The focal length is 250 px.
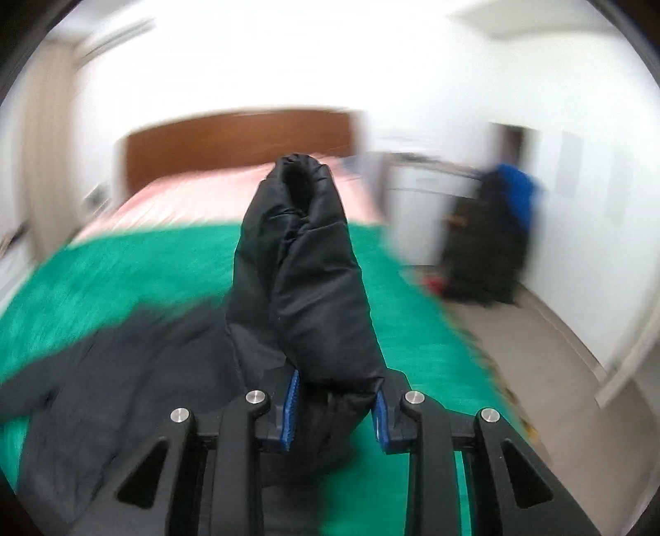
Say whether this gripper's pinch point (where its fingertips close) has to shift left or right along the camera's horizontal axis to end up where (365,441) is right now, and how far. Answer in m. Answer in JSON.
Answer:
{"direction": "right", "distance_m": 0.037}

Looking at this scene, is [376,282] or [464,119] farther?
[464,119]

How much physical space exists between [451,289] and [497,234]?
1.484ft

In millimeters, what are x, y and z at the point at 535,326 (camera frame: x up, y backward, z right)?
(-291, -1289, 1373)

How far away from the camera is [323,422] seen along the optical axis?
3.81 inches

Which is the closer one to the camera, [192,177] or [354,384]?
[354,384]

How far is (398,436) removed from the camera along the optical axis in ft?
0.205

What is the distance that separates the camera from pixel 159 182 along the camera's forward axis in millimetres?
1444

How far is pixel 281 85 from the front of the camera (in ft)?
4.754

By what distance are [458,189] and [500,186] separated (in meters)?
0.405

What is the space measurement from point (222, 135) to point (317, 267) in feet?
6.284

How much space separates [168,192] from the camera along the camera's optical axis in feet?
4.168

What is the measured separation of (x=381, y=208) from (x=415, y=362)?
1464 mm

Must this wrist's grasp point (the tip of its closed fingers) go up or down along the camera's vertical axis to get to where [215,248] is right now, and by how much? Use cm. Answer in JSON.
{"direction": "up", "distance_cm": 13.2}

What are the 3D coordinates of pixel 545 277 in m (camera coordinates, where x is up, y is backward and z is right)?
(0.039, -1.419, 1.616)

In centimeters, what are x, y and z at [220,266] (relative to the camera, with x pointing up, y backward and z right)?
(3.8, -56.6, -25.8)

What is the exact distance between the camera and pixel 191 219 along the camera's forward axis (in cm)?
87.6

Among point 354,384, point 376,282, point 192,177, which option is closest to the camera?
point 354,384

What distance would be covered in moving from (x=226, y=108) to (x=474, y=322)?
87.11 inches

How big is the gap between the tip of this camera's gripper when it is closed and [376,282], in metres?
0.480

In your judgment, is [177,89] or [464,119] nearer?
[177,89]

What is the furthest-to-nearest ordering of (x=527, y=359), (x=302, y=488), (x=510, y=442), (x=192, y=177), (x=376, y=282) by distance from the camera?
(x=192, y=177) > (x=527, y=359) > (x=376, y=282) > (x=302, y=488) > (x=510, y=442)

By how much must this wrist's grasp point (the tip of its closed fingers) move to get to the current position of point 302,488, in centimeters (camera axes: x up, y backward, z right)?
(-14.0, -3.7, -2.5)

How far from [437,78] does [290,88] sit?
50.36 inches

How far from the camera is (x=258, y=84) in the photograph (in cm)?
141.7

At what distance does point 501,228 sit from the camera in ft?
4.154

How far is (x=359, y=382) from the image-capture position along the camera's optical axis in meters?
0.090
